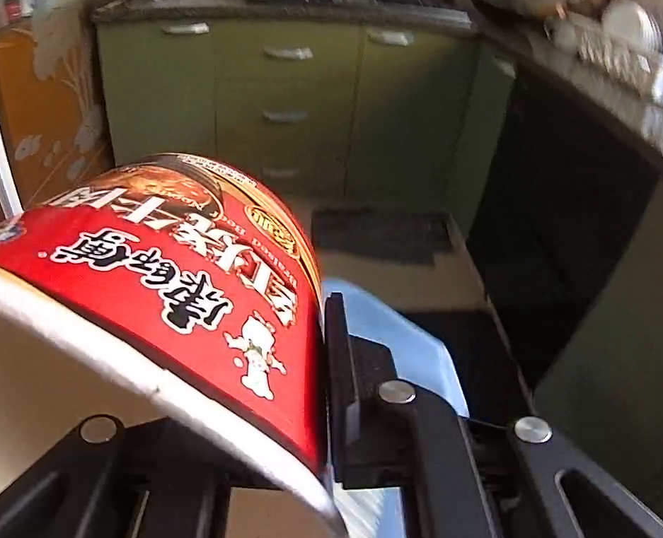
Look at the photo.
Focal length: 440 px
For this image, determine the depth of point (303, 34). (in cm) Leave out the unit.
119.8
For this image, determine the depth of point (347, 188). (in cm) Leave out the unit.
160.5
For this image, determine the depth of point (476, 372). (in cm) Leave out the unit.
116.1
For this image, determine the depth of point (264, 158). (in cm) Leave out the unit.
148.7
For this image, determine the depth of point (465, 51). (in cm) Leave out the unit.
125.6
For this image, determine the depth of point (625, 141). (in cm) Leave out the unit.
65.9
